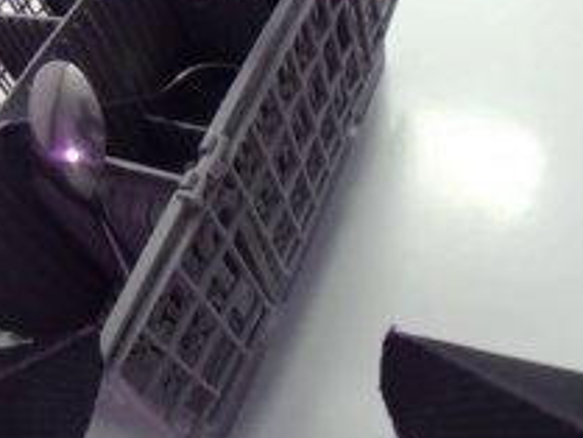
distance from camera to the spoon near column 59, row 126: 0.165 m
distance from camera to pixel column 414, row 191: 0.279 m
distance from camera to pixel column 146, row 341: 0.154 m
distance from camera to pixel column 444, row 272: 0.258 m
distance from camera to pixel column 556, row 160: 0.274 m
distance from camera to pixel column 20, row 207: 0.205 m
